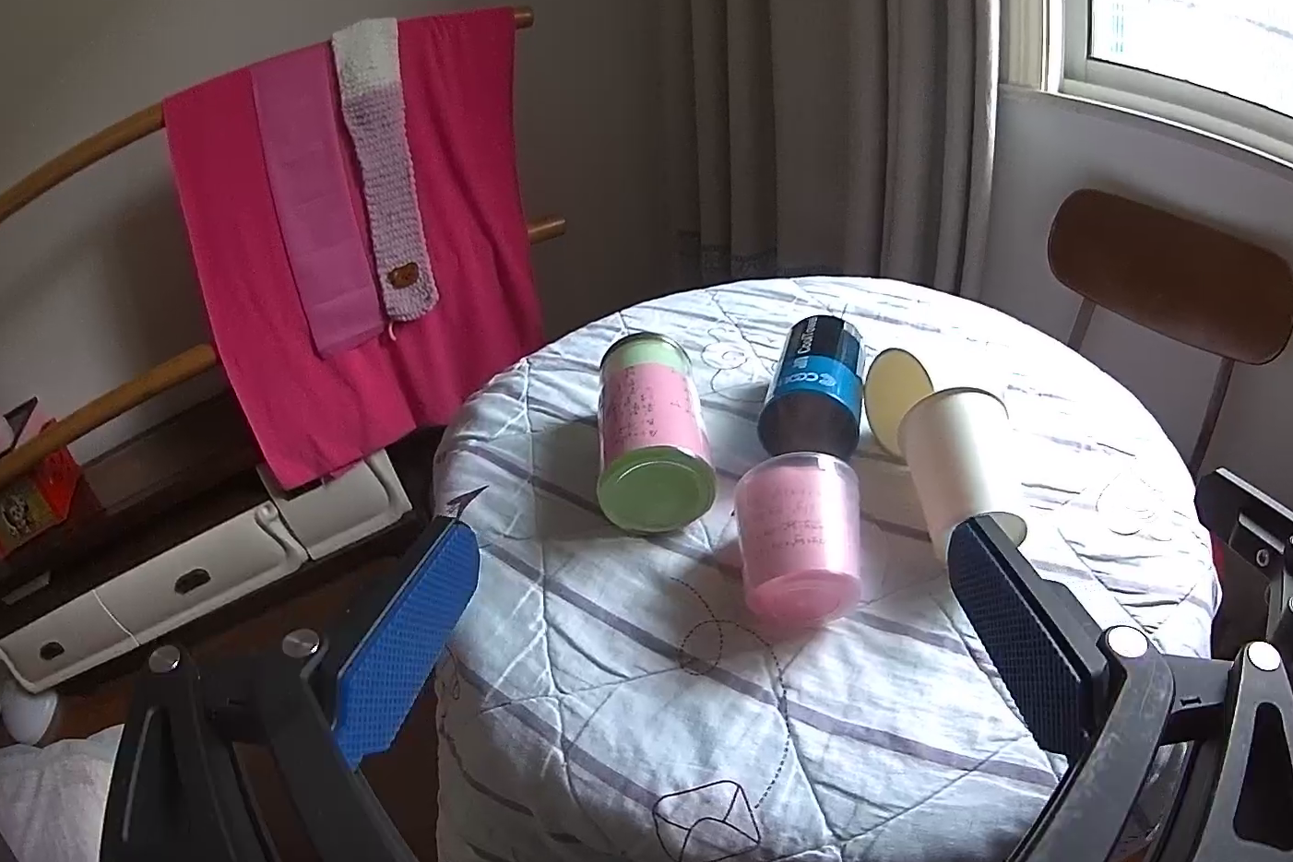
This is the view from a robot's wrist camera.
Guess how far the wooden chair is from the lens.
25.4 inches
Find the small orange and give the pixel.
not visible
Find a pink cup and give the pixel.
<800, 533>
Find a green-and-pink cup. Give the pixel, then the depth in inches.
<651, 448>, 11.6 inches
